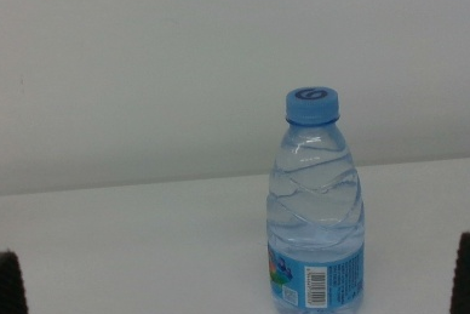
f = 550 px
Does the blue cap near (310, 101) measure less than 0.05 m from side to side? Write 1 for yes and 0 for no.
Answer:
1
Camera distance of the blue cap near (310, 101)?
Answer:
~31.2 cm
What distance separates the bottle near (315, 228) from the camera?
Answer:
~33.2 cm
